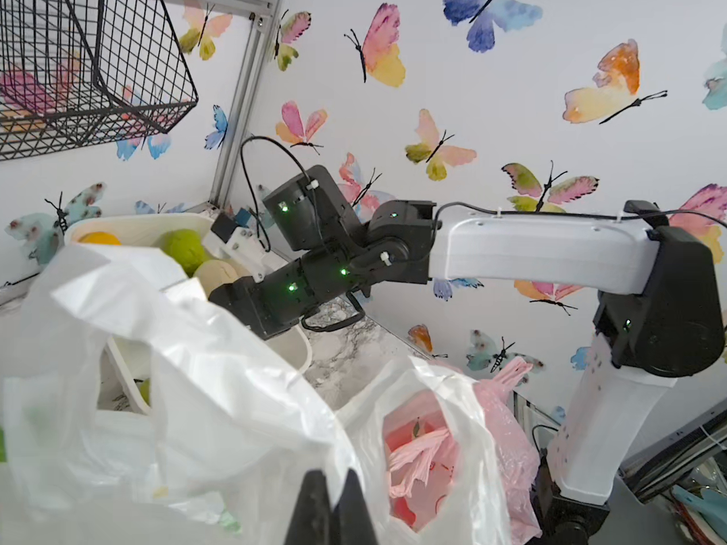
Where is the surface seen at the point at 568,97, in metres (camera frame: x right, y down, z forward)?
(0.311, -0.253, 0.634)

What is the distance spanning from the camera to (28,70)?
1.229 feet

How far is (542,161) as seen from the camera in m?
0.678

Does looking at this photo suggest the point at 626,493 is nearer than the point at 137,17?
No

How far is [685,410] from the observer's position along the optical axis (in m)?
0.776

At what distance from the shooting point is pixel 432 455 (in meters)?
0.467

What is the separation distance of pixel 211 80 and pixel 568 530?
2.644 ft

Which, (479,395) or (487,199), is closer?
(479,395)

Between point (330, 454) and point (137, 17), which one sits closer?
point (330, 454)

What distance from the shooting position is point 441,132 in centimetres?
70.5

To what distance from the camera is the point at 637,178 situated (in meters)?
0.651

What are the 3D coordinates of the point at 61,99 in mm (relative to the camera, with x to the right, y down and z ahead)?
(-365, -195, 423)

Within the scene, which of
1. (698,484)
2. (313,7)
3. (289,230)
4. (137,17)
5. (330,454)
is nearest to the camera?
(330,454)

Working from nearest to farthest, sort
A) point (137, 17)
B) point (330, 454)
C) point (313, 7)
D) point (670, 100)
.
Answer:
point (330, 454)
point (137, 17)
point (670, 100)
point (313, 7)

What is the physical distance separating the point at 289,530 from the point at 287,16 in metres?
0.804

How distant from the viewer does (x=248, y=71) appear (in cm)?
73.4

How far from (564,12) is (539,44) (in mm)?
45

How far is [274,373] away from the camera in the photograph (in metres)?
0.110

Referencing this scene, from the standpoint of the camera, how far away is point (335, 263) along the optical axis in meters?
0.358

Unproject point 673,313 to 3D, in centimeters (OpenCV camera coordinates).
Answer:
(23.0, 2.8, 32.0)

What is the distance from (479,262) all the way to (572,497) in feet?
0.948

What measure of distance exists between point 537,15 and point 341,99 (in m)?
0.329

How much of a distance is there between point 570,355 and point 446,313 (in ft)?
0.779
